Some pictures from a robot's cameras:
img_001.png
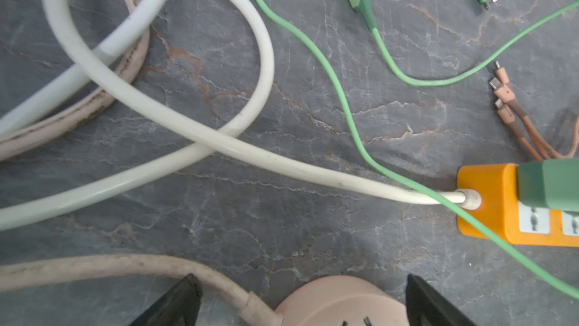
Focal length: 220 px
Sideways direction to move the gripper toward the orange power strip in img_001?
Right.
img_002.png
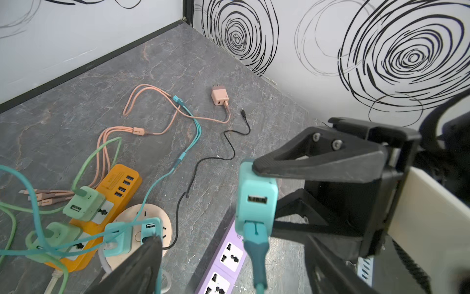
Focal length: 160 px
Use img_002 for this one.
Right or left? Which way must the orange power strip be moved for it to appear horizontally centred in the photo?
Right.
